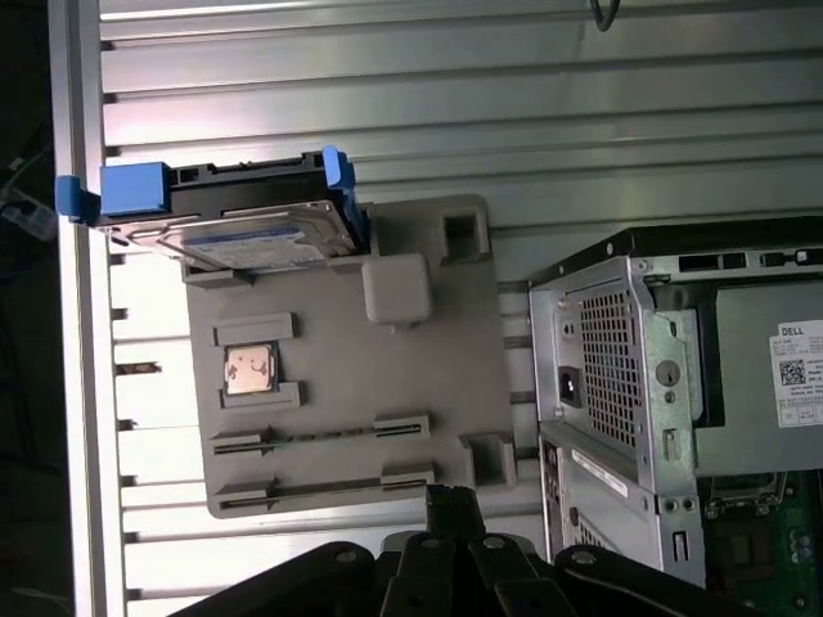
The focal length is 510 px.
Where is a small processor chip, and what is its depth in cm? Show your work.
Location: (247, 368)
Endpoints: (225, 372), (274, 367)
Span in the image = √((274 − 225)² + (372 − 367)²) = 49 px
Actual span ≈ 3.3 cm
Distance from the camera = focal length × actual span / span in the image = 510 × 3.3 / 49 = 34.3 cm
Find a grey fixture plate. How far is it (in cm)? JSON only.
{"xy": [346, 374], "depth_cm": 35.5}
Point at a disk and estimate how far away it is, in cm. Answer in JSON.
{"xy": [250, 232], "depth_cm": 23.9}
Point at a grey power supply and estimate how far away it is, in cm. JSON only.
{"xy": [773, 374], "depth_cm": 20.6}
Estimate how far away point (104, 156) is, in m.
0.369
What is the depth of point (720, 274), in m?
0.198
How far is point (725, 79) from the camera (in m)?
0.374
